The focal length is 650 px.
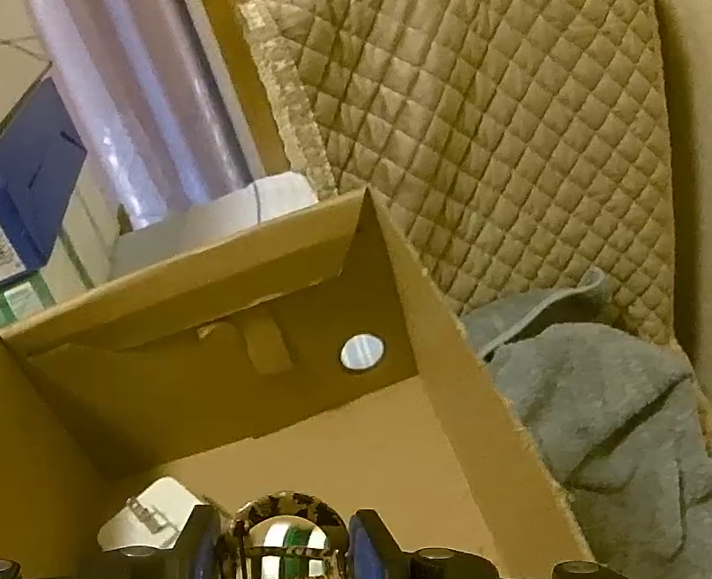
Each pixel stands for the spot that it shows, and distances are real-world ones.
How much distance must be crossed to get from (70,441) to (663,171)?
25.66 inches

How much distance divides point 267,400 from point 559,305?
38.8cm

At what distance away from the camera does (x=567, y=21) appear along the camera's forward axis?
59.3cm

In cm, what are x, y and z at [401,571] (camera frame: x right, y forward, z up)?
(0.8, 9.7, -4.4)

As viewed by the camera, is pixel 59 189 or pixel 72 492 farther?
pixel 59 189

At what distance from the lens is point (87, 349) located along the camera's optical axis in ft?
1.07

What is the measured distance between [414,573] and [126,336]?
26.5 cm

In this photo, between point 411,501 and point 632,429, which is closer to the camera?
point 411,501

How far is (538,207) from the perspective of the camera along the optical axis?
0.68 metres

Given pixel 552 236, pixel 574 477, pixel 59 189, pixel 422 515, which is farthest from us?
pixel 552 236

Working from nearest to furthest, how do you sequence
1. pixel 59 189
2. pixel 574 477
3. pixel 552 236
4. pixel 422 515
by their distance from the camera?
pixel 422 515 → pixel 59 189 → pixel 574 477 → pixel 552 236

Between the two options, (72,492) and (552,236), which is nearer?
(72,492)

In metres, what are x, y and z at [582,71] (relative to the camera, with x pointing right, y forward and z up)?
(0.231, 0.620, 0.224)

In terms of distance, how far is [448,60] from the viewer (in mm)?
590

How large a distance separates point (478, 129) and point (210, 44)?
0.911 ft

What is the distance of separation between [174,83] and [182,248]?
3.084 ft

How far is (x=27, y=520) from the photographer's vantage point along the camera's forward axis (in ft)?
0.89

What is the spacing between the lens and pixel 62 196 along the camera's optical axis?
50.6 cm

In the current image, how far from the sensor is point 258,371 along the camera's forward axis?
0.36 metres

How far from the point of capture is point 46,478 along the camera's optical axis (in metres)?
0.31

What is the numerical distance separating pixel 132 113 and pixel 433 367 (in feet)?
4.26

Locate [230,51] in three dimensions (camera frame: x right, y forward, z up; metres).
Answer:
(-0.114, 0.593, 0.229)

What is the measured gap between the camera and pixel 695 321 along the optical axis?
85.1cm
